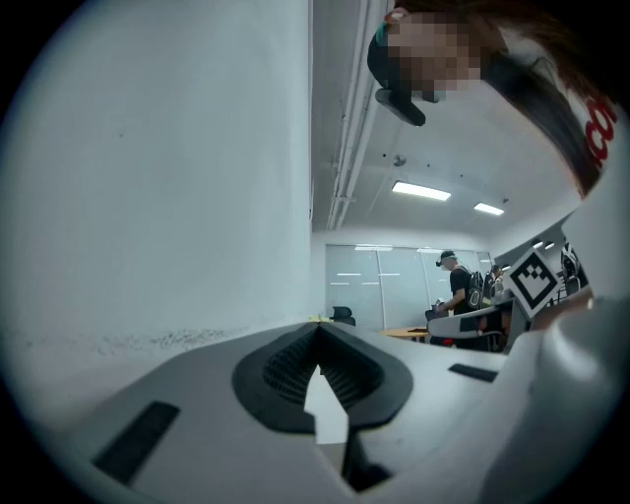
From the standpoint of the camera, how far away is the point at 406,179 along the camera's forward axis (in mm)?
2602

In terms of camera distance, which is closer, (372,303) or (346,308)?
(346,308)

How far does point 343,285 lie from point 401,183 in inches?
75.07

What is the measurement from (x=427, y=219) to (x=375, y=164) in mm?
1967

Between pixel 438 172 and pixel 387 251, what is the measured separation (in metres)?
2.084

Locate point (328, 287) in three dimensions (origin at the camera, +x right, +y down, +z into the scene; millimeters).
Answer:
(229, 634, 2537)

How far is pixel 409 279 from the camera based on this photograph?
260.6 centimetres

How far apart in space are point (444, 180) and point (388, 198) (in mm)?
1422

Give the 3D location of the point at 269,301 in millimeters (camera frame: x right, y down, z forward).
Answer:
(-73, 80, 224)

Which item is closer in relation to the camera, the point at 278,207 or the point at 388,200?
the point at 278,207

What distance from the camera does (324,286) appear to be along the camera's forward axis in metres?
2.521

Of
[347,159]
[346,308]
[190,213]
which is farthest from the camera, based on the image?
[346,308]

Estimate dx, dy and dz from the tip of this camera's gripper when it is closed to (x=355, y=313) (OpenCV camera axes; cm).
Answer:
(69.0, 101.1, 228.7)

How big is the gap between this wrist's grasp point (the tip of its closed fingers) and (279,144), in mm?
291

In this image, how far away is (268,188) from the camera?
204 millimetres

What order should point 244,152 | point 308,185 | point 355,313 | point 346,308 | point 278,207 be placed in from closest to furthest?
point 244,152, point 278,207, point 308,185, point 346,308, point 355,313

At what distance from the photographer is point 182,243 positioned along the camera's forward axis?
63 millimetres

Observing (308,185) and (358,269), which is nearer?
(308,185)

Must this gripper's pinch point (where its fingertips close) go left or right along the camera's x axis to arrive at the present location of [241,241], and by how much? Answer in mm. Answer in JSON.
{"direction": "left", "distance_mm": 77}

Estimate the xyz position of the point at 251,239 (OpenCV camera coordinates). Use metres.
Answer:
(-0.069, -0.013, 0.155)

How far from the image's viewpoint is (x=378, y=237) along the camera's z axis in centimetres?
292.5

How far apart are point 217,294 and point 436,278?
144.43 inches

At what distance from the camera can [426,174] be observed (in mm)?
2501

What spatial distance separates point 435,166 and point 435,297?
2668mm

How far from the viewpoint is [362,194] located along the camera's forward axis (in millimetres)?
3072

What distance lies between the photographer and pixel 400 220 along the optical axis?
3.090m

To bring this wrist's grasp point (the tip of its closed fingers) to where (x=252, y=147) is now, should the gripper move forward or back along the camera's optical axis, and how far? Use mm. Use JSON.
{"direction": "forward", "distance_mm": 24}
